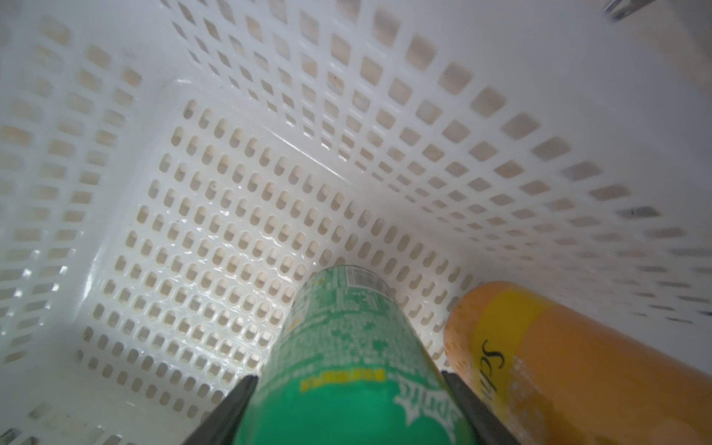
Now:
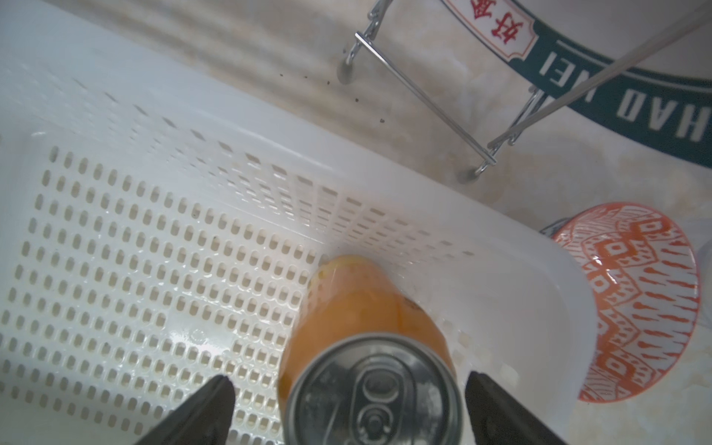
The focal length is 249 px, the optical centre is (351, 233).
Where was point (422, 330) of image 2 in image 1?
moved
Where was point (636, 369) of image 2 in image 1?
out of view
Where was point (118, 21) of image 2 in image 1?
out of view
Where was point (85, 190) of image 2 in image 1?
[219, 158]
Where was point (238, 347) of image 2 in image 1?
hidden
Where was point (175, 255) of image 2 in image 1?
[305, 249]
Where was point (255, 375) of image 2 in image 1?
hidden
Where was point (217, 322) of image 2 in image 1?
hidden
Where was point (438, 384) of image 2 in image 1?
moved
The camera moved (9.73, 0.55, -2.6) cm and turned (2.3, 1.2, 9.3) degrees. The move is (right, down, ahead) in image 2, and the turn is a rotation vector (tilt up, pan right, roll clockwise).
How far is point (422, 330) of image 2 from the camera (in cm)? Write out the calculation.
Same point in image 1: it moved, so can't triangulate
Estimated depth ≈ 8.7 cm
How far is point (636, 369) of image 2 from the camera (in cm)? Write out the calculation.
Same point in image 1: out of view, so can't triangulate
Estimated depth ≈ 16.8 cm
